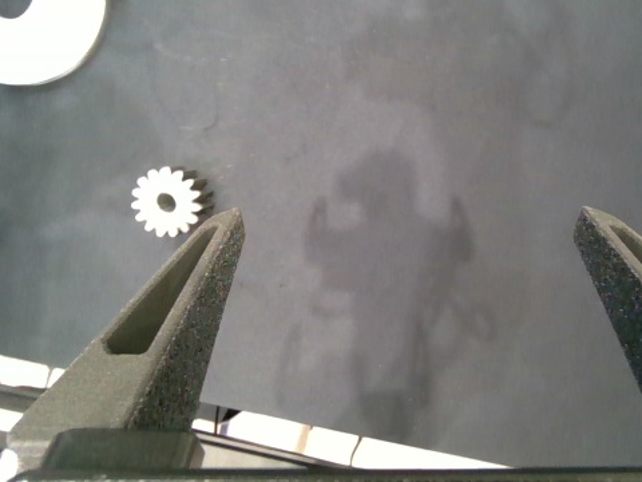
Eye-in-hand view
Depth of the spot at pixel column 622, row 157 from the viewer? Report lengths in cm.
31.2 cm
How far back from the lens is the spot at pixel column 487, row 253? Report lengths in cm.
34.0 cm
So how far away from us is the spot at pixel column 202, row 332 in this picture? Report lengths in cm.
10.1 cm
Now find how far the spot at pixel column 487, row 253 is from the spot at pixel column 202, row 332. Report lengths in cm.
28.8 cm
How far does the camera sit from the spot at pixel column 510, row 141? Report lengths in cm.
32.1 cm
The spot at pixel column 400, row 394 vs the spot at pixel column 626, row 79, which is nearer the lens?
the spot at pixel column 626, row 79
Can you estimate how far the spot at pixel column 626, row 79 is from the spot at pixel column 622, row 157? Report lengths in cm.
5.8 cm
